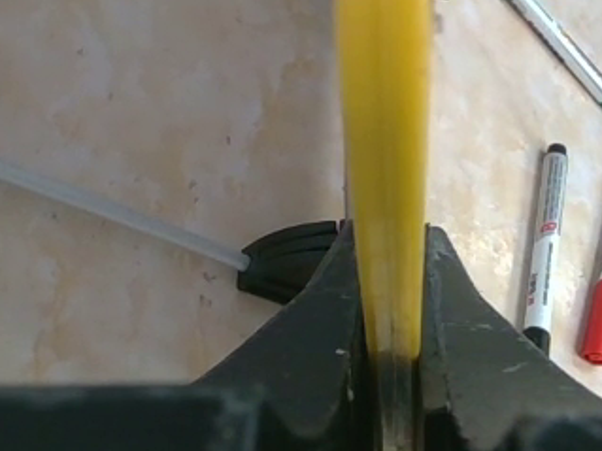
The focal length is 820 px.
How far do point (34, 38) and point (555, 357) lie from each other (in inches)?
8.70

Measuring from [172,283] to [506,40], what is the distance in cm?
23.1

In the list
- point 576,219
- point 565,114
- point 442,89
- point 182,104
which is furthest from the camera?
point 565,114

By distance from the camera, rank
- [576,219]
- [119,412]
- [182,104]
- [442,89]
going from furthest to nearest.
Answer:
[576,219]
[442,89]
[182,104]
[119,412]

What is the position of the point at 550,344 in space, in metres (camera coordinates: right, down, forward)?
(0.094, 0.044, 0.302)

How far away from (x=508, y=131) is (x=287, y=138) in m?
0.128

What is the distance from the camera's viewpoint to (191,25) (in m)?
0.268

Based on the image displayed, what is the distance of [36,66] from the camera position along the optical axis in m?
0.229

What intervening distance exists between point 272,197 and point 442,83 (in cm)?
11.6

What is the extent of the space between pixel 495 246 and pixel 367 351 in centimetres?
23.7

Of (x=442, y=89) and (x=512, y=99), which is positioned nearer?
(x=442, y=89)

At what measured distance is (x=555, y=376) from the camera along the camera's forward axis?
0.087 metres

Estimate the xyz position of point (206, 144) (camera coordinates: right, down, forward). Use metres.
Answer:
(-0.028, -0.025, 0.254)

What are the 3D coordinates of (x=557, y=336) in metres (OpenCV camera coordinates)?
(0.104, 0.045, 0.325)

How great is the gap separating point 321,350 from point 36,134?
152 mm

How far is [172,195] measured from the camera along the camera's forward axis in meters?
0.241

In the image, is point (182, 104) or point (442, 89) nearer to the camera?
point (182, 104)

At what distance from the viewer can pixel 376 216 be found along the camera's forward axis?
77 millimetres

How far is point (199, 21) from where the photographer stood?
0.270 metres

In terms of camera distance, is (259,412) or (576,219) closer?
(259,412)

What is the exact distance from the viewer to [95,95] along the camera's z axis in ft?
0.777

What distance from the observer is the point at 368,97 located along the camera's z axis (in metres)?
0.069

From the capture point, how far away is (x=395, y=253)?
0.080 meters
